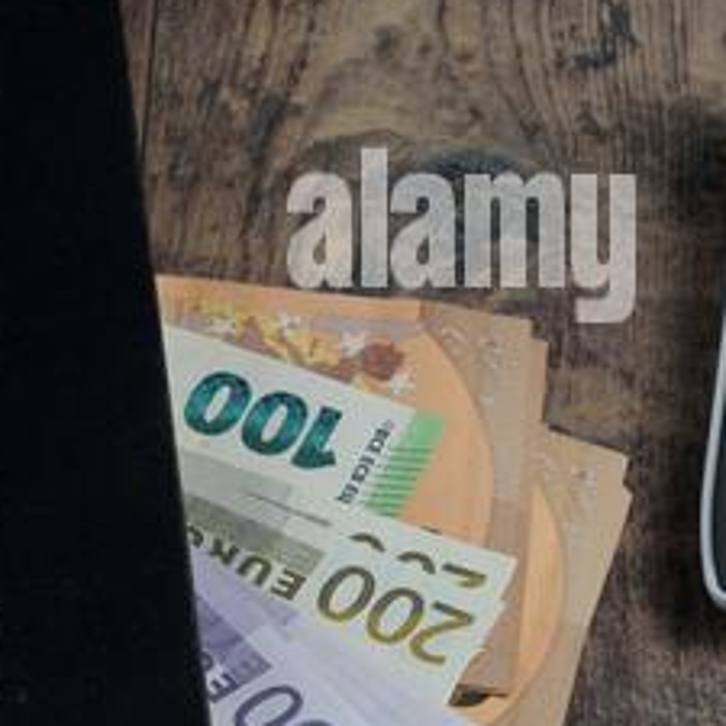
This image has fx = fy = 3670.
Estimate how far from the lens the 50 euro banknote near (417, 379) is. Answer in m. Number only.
0.735

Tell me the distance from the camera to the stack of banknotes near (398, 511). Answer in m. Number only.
0.717

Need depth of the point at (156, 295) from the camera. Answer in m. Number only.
0.722

